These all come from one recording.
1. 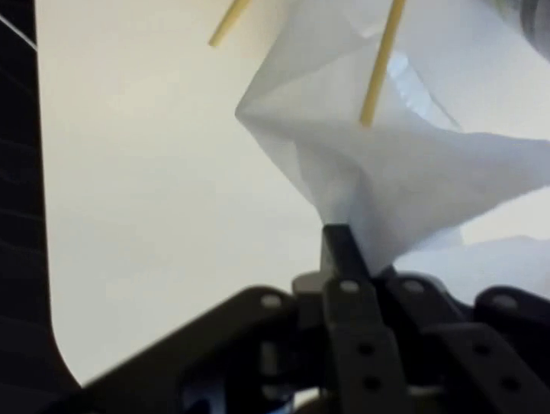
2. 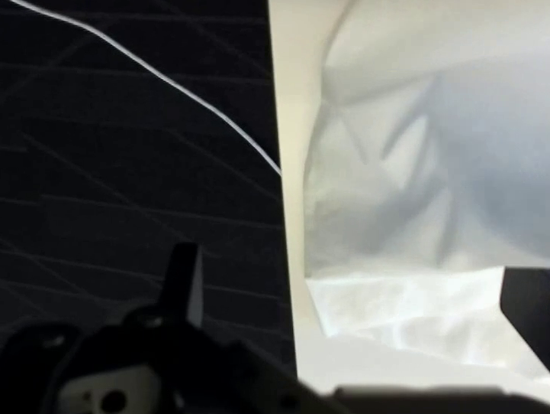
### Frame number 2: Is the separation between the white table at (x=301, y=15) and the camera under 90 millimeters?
No

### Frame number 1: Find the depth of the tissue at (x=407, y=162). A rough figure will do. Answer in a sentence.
I'd say 163 millimeters.

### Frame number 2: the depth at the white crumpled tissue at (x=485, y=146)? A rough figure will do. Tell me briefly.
Around 199 millimeters.

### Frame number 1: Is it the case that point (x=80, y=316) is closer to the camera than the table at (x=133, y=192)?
No

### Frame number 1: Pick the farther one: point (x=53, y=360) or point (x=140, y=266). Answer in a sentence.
The farther one is point (x=53, y=360).

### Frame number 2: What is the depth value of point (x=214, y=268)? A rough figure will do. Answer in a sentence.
It's about 1211 millimeters away.

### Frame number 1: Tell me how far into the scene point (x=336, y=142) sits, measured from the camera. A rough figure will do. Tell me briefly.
Estimated at 175 millimeters.

